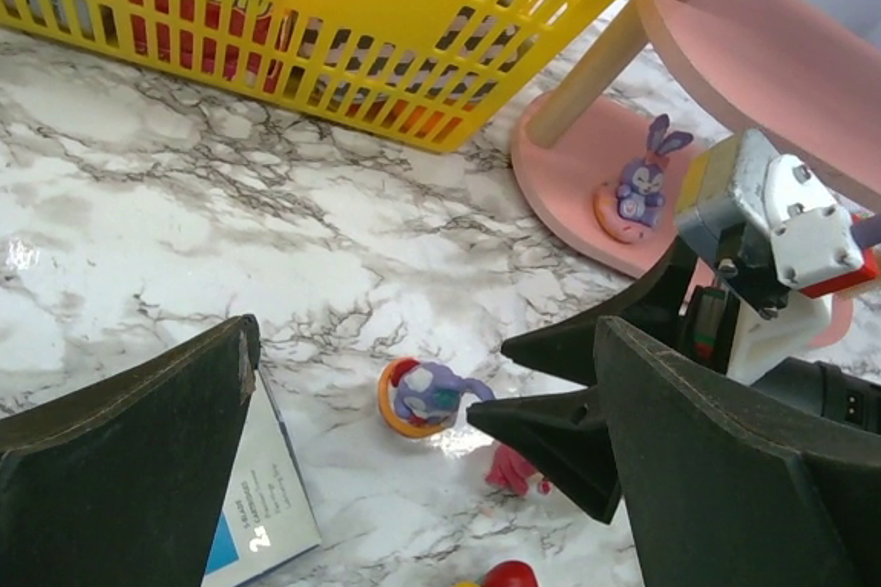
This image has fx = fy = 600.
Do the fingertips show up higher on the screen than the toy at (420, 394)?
yes
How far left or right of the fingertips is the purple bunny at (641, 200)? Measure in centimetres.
right: 16.5
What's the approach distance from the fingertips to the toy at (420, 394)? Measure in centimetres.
7.3
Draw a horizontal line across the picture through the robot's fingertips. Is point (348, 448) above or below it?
below
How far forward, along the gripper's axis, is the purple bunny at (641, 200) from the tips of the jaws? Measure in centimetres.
27.5
